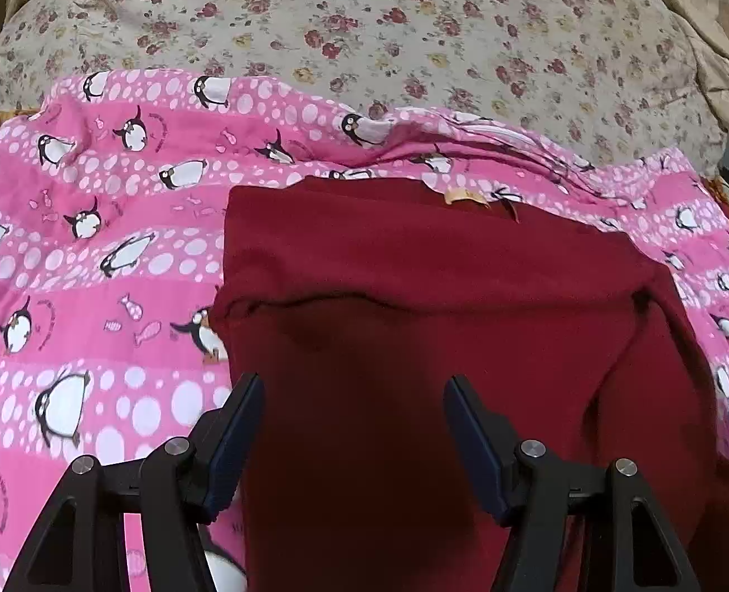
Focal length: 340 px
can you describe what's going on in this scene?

a dark red piece of clothing is laid out, partly folded, on pink bedding printed with penguins, fish and pale dots. behind it there's a cream fabric with a floral pattern. two black gripper fingers reach in from the bottom of the view, over the clothing and bedding.

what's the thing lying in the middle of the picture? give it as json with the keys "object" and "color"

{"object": "folded garment", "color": "dark red"}

Which is at less depth: the dark red garment near (413,290) or the spot at (533,190)?

the dark red garment near (413,290)

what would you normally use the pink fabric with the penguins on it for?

it's normally used as bedding, to cover a bed or keep someone warm.

